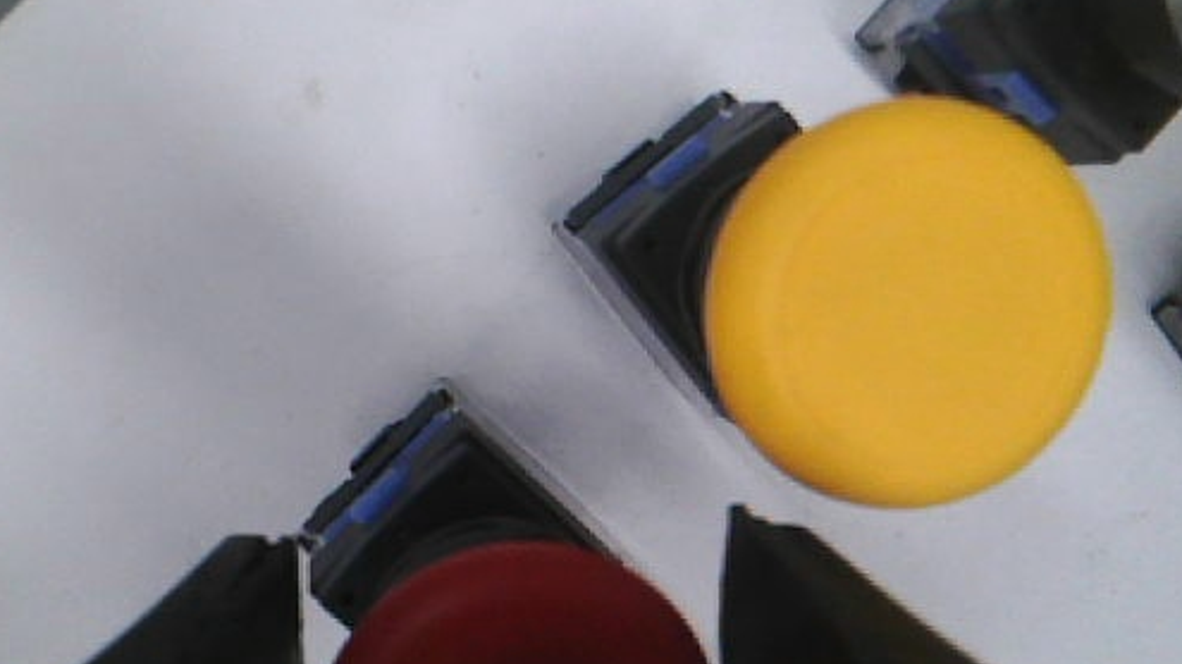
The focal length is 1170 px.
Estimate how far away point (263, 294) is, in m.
0.176
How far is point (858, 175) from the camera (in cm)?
10.6
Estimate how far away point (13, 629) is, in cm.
17.7
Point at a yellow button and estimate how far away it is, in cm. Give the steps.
Position in the image: (906, 306)
Endpoints: (907, 99), (907, 505)
Apparent span = 505 - 99 = 406 px
Physical span ≈ 3.8 cm
Distance = focal length * physical span / apparent span = 1170 * 3.8 / 406 = 11.0 cm
